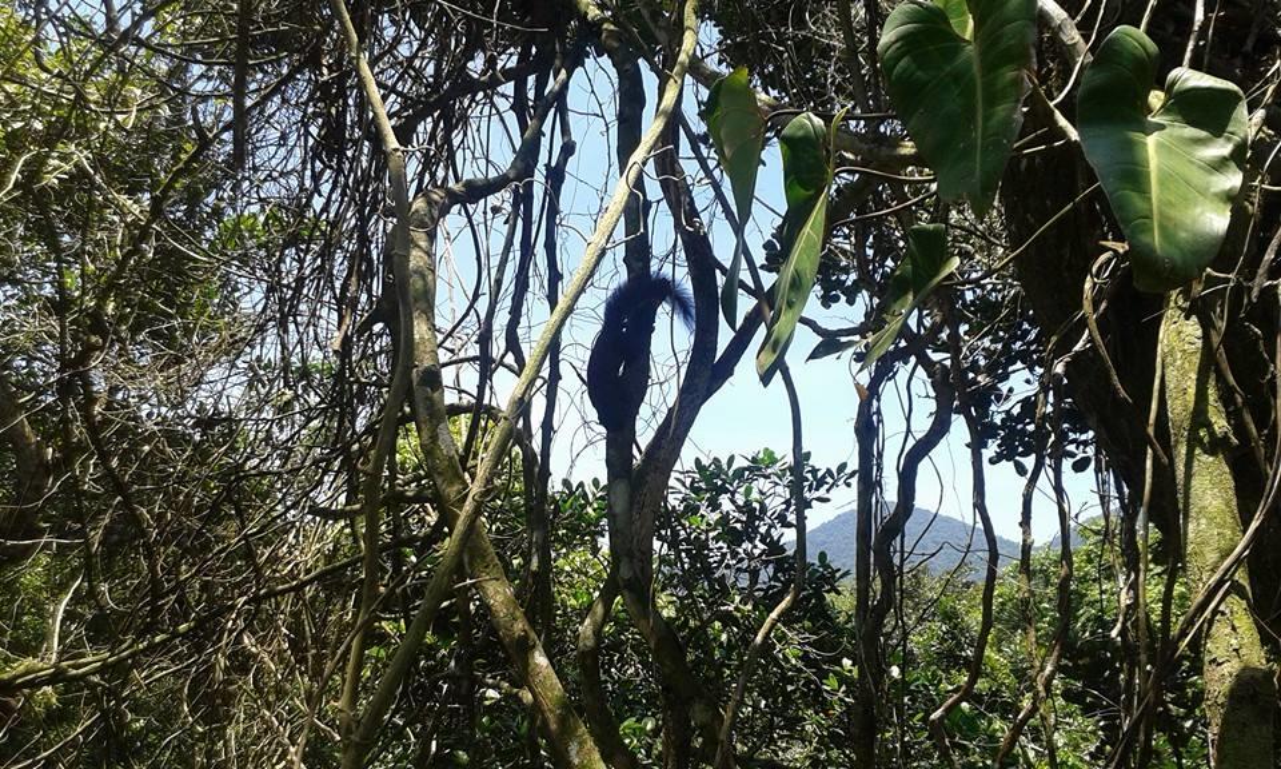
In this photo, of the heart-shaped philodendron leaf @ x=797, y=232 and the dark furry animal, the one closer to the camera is the heart-shaped philodendron leaf.
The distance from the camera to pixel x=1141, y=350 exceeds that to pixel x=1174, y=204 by 0.68 meters.
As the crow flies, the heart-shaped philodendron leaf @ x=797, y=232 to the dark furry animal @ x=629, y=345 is 0.74 meters.
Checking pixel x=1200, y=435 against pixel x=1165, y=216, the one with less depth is pixel x=1165, y=216.
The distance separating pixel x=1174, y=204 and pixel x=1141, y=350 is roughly 0.72 meters.
